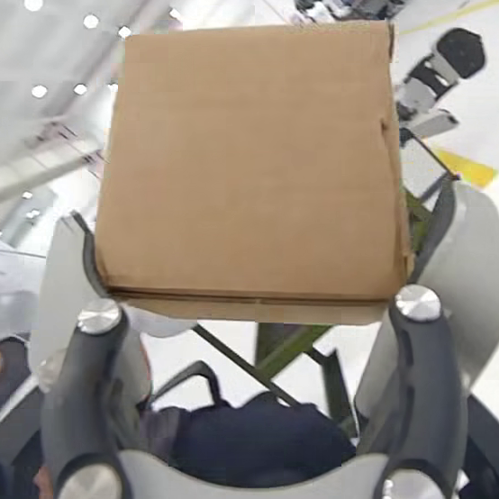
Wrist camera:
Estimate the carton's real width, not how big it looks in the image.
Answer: 78mm
